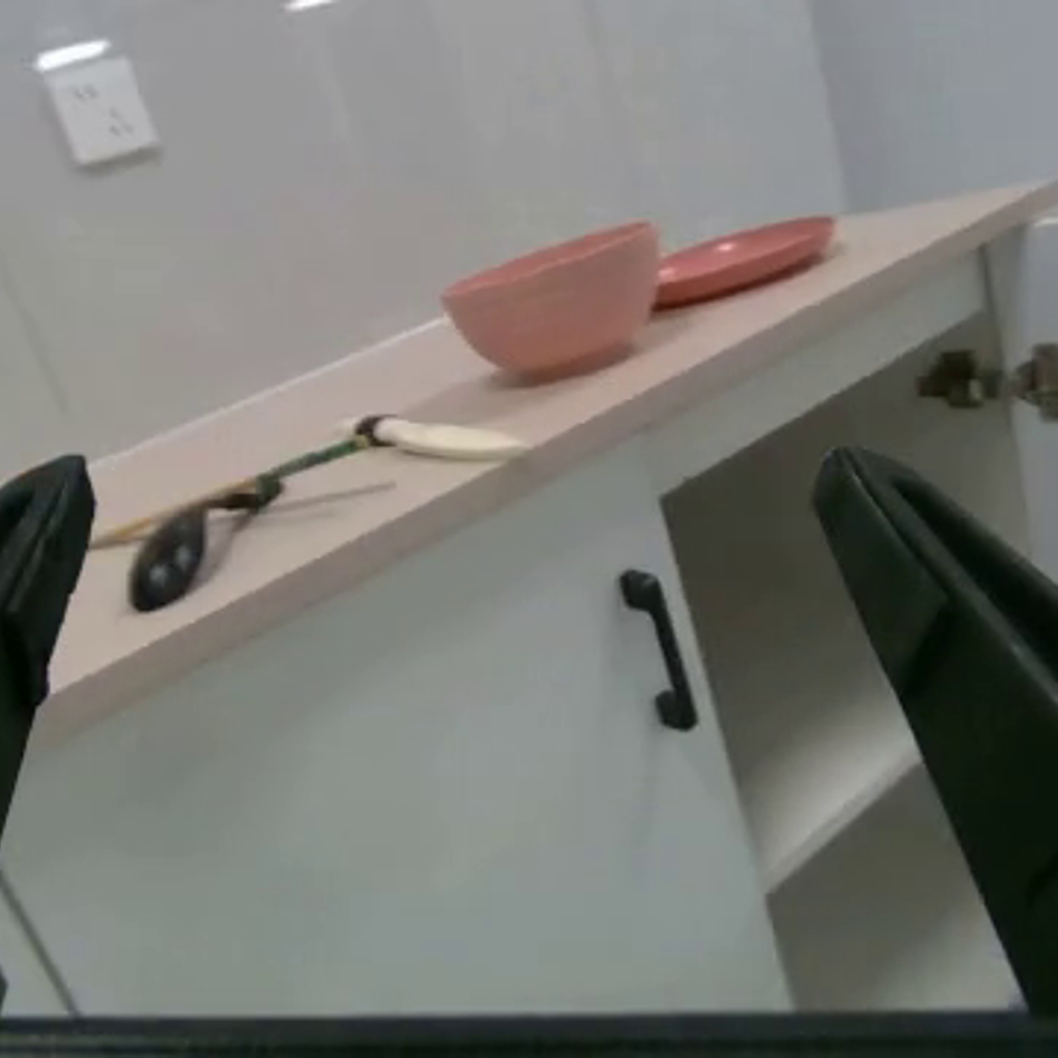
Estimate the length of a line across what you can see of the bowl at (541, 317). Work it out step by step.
True size ≈ 12.9 cm
Endpoints: (468, 342), (657, 278)
Size in the image = sqrt((657 - 468)^2 + (342 - 278)^2) = 200 px
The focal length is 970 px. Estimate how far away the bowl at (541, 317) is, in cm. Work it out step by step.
Depth = focal length * true size / size in the image = 970 * 12.9 / 200 = 62.6 cm
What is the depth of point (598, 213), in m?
1.290
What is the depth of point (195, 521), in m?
0.506
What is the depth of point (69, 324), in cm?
99.6
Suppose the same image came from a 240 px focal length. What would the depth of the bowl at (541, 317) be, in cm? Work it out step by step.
Depth = focal length * true size / size in the image = 240 * 12.9 / 200 = 15.5 cm
